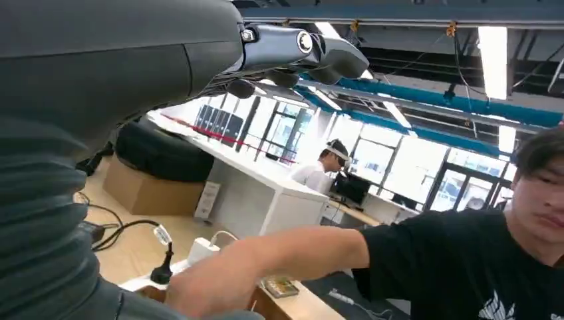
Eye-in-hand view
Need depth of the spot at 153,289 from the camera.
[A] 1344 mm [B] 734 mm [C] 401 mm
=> [C]
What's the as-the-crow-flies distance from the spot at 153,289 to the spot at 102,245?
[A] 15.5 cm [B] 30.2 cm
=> [B]
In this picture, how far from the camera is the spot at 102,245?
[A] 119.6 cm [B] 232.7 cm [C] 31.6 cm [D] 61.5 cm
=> [D]
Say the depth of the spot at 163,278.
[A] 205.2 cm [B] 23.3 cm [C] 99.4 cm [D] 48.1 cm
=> [D]
